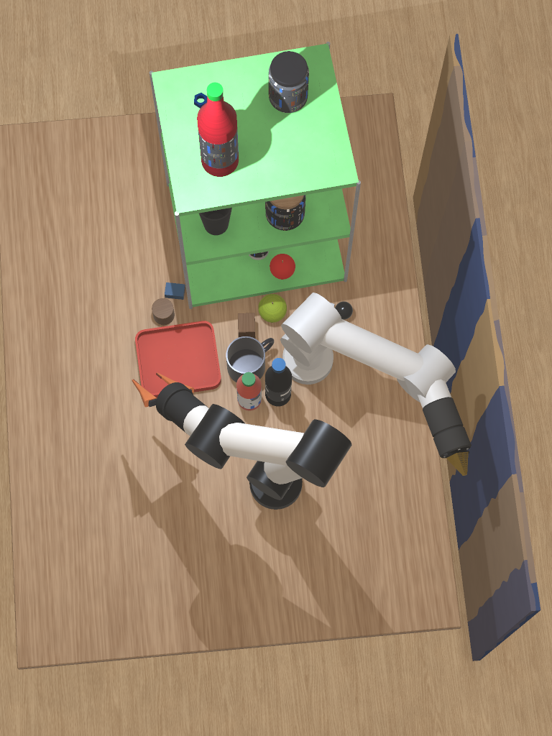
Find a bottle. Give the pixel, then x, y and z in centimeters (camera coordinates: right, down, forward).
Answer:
[249, 391], at (-6.0, 5.2, 337.6)

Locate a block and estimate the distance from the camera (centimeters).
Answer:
(175, 290), 356.3 centimeters

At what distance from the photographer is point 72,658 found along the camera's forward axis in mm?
3333

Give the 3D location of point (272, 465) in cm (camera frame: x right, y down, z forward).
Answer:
(-0.7, 20.5, 319.3)

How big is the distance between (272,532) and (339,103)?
3.190ft

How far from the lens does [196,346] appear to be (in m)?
3.542

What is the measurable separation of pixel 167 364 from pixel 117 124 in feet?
2.065

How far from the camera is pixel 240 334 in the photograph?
3511 millimetres

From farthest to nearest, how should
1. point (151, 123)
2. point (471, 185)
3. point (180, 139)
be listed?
point (151, 123), point (471, 185), point (180, 139)

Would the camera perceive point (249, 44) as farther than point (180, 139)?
Yes

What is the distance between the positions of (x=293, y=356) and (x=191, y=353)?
0.278m

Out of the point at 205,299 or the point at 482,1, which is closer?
the point at 205,299

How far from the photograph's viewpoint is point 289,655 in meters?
4.020

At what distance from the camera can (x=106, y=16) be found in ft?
15.016

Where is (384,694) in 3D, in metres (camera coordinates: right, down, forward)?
(0.284, 0.858, 3.991)

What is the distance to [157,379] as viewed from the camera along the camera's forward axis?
11.542ft

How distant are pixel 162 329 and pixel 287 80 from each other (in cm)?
78.4

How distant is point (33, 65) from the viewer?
452.8 cm

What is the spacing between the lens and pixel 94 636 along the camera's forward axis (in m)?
3.347
